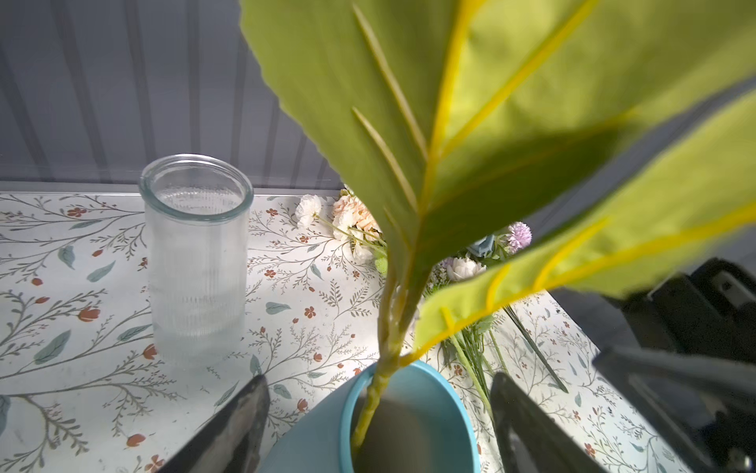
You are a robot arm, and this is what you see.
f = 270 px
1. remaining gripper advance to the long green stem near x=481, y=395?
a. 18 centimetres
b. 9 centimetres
a
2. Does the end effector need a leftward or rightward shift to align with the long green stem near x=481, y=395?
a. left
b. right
b
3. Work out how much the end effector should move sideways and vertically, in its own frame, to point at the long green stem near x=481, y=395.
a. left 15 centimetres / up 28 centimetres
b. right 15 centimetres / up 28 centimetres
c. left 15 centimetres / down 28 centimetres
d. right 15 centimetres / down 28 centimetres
d
